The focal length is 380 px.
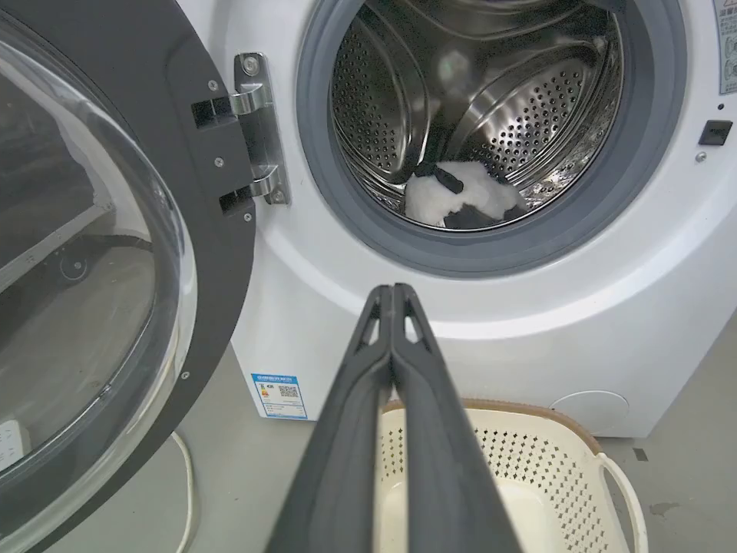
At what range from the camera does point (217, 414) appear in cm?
67.3

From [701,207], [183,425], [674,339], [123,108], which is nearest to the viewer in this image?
[123,108]

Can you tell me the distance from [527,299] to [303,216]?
0.278 meters

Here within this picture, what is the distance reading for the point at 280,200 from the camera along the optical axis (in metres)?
0.399

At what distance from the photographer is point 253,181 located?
341 millimetres

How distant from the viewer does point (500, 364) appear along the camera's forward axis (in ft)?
1.567

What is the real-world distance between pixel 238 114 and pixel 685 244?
0.448 m

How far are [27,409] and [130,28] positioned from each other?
0.277 m

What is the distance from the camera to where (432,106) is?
2.224 feet

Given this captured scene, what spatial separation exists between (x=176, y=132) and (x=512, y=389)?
48.5cm

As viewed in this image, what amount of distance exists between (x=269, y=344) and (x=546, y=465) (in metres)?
0.410

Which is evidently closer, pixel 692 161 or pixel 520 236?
pixel 692 161

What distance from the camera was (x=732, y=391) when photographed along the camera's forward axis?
0.619 m

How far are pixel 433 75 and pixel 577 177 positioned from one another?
36.1cm

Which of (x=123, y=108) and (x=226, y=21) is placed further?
(x=226, y=21)

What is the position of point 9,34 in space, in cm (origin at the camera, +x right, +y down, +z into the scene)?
(-18.7, -12.5, 18.7)

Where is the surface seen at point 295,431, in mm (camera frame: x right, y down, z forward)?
(-122, 259, 635)

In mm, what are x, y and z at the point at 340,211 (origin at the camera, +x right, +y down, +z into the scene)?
(-31, -70, 401)

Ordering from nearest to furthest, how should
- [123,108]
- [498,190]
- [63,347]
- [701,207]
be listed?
[123,108] → [63,347] → [701,207] → [498,190]

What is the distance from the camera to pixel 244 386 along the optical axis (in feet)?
2.327

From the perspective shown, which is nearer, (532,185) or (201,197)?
(201,197)

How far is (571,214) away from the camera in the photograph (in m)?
0.393

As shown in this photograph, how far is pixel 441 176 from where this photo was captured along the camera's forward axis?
0.525 metres
